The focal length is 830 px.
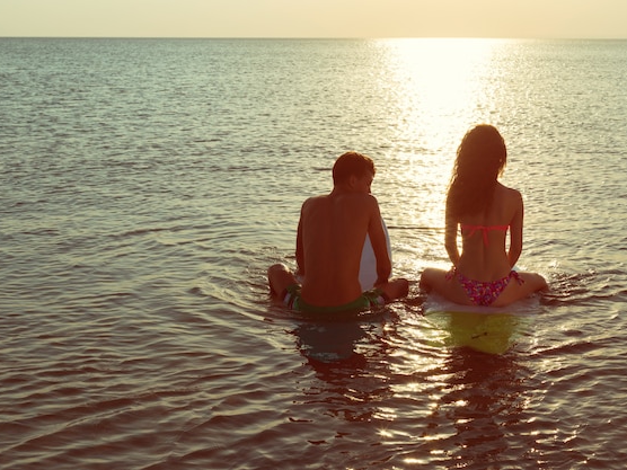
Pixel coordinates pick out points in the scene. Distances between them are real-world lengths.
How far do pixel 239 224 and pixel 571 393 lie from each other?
7668 millimetres

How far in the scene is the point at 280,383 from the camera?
709 centimetres

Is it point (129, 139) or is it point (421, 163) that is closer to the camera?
point (421, 163)

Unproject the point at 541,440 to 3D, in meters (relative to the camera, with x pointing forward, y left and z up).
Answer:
(6.02, -1.66, -1.49)

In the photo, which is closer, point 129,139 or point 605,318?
point 605,318

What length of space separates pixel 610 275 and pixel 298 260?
164 inches

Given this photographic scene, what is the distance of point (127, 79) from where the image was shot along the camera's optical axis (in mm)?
67022

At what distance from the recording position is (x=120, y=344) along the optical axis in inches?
318

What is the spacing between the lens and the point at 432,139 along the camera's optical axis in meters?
28.5

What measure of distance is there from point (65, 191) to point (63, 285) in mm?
7053

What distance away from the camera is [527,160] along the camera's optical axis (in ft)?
72.6

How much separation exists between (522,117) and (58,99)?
23037mm

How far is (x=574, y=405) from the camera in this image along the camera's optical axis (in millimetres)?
6654

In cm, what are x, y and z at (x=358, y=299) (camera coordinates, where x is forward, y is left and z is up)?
(863, -46, -67)

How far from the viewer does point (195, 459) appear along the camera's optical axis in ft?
18.9

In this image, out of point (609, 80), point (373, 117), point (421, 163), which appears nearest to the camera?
point (421, 163)

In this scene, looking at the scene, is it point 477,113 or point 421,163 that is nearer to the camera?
point 421,163

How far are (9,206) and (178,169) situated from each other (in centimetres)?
571

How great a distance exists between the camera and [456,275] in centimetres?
891

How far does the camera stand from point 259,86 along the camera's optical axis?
6065 cm

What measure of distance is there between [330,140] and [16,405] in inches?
860

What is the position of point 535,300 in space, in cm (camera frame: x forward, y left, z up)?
(924, -247, -73)

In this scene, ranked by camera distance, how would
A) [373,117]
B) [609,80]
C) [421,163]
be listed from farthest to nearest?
[609,80] > [373,117] > [421,163]
